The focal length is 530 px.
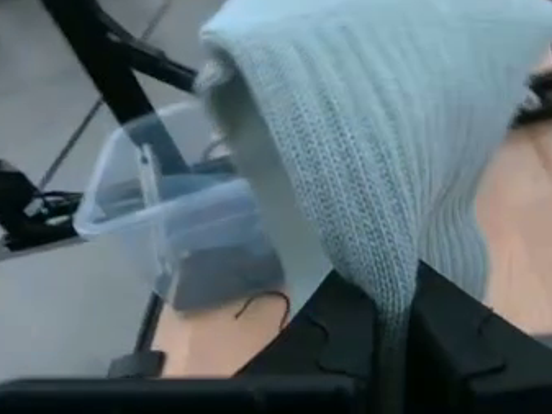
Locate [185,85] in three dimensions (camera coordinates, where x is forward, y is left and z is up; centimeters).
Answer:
(58.9, 9.8, 13.4)

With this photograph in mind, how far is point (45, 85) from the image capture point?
13.140 ft

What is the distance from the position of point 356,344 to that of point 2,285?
2624 mm

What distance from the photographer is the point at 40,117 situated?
3.589m

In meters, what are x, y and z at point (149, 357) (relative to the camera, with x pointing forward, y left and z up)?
(0.537, 0.121, -0.146)

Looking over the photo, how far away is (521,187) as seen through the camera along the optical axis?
0.525 metres

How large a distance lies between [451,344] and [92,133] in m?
3.376

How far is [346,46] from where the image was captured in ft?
0.307

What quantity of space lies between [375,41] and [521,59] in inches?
1.55

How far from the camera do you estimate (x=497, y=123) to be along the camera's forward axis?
11.1cm

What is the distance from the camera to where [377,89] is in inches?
3.62

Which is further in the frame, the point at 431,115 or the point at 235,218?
the point at 235,218

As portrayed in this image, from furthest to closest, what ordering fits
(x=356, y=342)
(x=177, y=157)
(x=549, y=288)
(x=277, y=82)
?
(x=177, y=157)
(x=549, y=288)
(x=277, y=82)
(x=356, y=342)

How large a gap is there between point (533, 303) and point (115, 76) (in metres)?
0.471

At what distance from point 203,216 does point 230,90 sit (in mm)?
373

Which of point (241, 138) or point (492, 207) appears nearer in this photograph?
point (241, 138)

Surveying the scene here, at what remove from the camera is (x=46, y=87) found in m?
3.959

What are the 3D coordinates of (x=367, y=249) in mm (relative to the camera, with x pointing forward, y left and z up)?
(86, -15, -7)

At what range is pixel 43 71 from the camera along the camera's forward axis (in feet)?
14.096

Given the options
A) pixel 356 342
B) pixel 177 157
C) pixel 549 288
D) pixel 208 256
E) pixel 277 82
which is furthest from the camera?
pixel 177 157

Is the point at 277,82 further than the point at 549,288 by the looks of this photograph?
No

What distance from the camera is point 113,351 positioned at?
1.844 meters

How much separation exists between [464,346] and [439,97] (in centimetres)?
5.2
